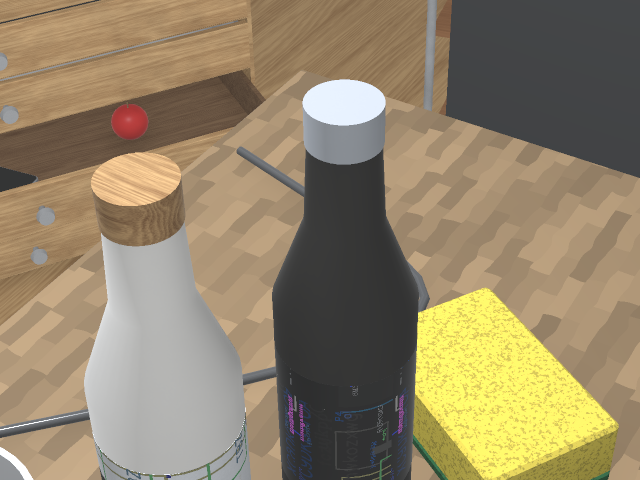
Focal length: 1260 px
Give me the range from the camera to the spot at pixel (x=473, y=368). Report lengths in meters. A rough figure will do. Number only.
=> 0.62
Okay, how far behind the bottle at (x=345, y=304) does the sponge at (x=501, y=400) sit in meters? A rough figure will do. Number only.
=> 0.12
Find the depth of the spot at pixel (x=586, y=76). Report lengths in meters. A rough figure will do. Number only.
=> 1.09
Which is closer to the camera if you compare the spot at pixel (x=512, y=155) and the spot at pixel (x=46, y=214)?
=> spot at pixel (x=512, y=155)
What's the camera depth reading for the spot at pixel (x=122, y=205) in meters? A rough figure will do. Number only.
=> 0.41
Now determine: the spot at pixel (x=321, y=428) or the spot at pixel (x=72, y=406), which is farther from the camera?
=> spot at pixel (x=72, y=406)
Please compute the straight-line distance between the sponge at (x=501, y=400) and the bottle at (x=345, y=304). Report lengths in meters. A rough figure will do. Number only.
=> 0.15
